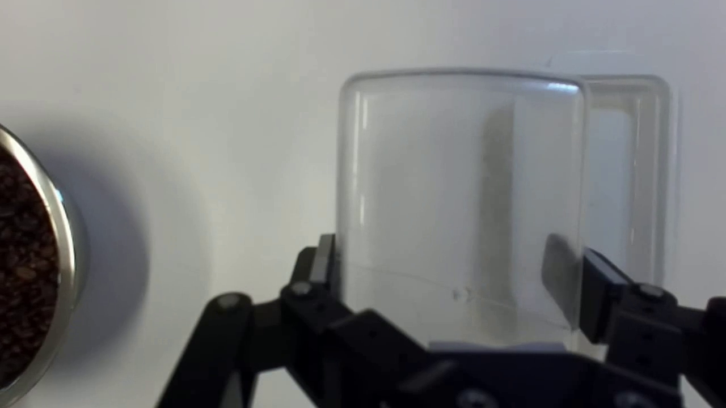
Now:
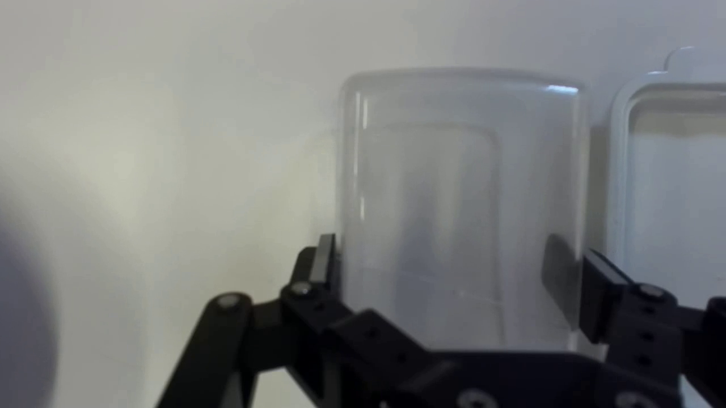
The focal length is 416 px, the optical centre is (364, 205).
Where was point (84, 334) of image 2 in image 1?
[168, 255]
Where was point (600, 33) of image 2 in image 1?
[519, 42]
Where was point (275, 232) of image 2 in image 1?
[302, 181]
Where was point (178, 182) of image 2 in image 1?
[234, 148]
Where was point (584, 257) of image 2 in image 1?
on the gripper
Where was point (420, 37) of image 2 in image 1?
[399, 46]
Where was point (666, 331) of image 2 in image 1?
on the gripper
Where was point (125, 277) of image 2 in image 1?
[197, 215]
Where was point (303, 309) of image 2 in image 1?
on the gripper
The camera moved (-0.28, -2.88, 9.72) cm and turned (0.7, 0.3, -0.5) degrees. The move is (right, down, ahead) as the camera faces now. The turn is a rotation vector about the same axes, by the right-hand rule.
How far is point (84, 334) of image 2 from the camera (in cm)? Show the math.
Same point in image 1: (168, 255)
Lens distortion: small
Corrected for the turn = (168, 255) rotated by (-0.7, -0.3, 0.5) degrees = (165, 259)
Parallax in x = 165 - 84 = 81 px
Pixels from centre = 165 - 364 = -199 px
Depth = (focal length × move right - pixels from centre × move ahead) / parallax = (416 × (-0.28) - (-199) × 9.72) / 81 = (-116.48 - (-1934.28)) / 81 = 1817.8 / 81 = 22.4 cm
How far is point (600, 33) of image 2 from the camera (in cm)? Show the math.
Same point in image 1: (519, 42)
Lens distortion: small
Corrected for the turn = (519, 42) rotated by (-0.7, -0.3, 0.5) degrees = (517, 49)
Parallax in x = 517 - 600 = -83 px
Pixels from centre = 517 - 364 = 153 px
Depth = (focal length × move right - pixels from centre × move ahead) / parallax = (416 × (-0.28) - 153 × 9.72) / (-83) = (-116.48 - 1487.16) / (-83) = -1603.64 / (-83) = 19.3 cm
